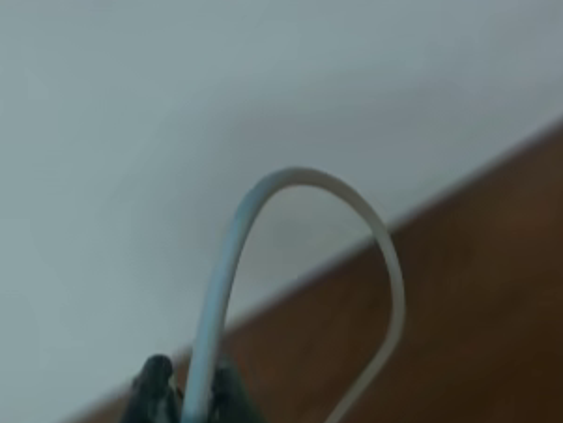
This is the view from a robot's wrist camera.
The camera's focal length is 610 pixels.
Q: the depth at the point at <483, 240> (cm)? Roughly is fine. Leave out the unit.
A: 53
Q: Of the point at <433, 45> and the point at <406, 257>, which one is farther from the camera?
A: point at <406, 257>
Q: How far from the camera would you say the point at <83, 364> is (cm)? Roughly is fine. Leave out the unit.
A: 47
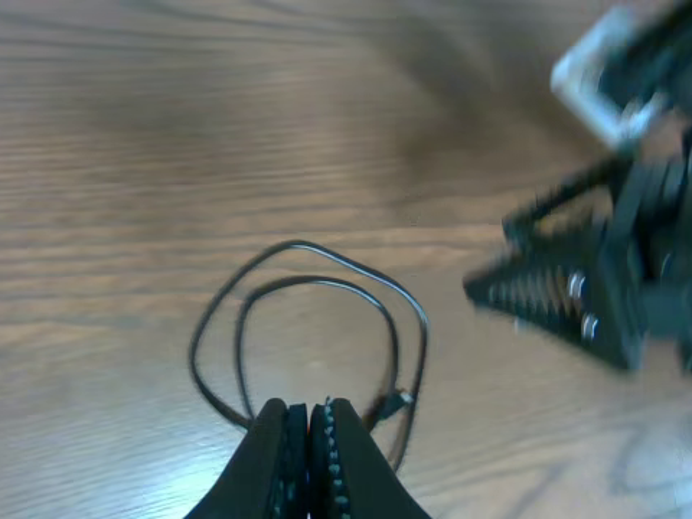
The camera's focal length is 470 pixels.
Q: the depth at the point at <258, 486> (cm)? Roughly is fine. Leave out the unit.
A: 6
Q: Of the point at <503, 202> and the point at <133, 488>, which one is farther from the camera?
A: point at <503, 202>
Q: How far from the camera would you say the point at <610, 472> is (cm)? Roughly is fine. Leave out the unit.
A: 41
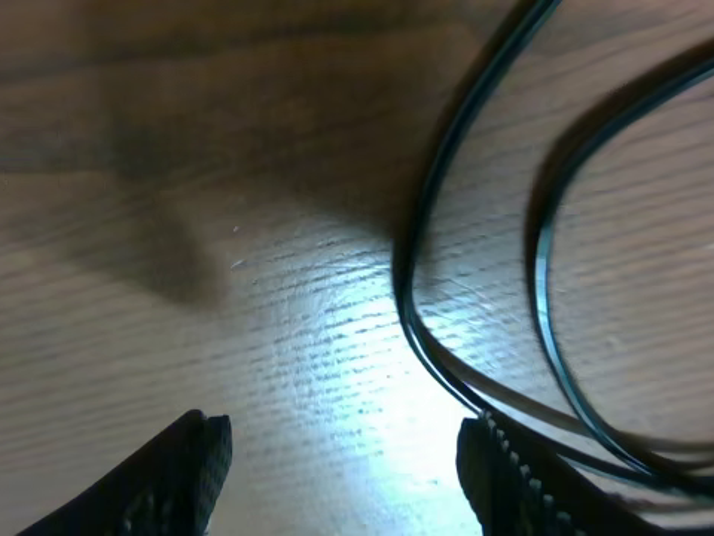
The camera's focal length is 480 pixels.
Q: the depth at the point at <301, 407> (cm)? Roughly is fine. Leave out the unit.
A: 13
Q: Of the point at <661, 413> and the point at <76, 234>, which one is farther from the camera?
A: point at <661, 413>
Q: How far from the camera would you say the point at <595, 390> is (cm)? Roughly is fine. Leave out the unit.
A: 13
